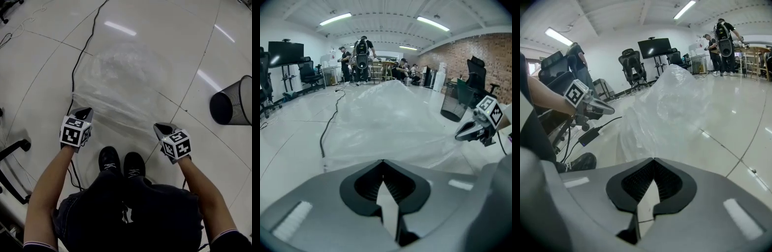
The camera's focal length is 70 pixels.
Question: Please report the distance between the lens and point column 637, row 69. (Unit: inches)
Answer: 63.6 inches

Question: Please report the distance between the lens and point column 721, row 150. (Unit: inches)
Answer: 4.8 inches

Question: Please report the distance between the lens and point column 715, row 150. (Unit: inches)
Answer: 5.1 inches

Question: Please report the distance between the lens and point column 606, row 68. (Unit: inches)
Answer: 88.4 inches

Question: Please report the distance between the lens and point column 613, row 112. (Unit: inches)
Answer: 12.1 inches

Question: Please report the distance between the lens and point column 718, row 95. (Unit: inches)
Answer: 12.8 inches

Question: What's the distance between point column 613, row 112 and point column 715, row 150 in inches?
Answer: 14.7 inches

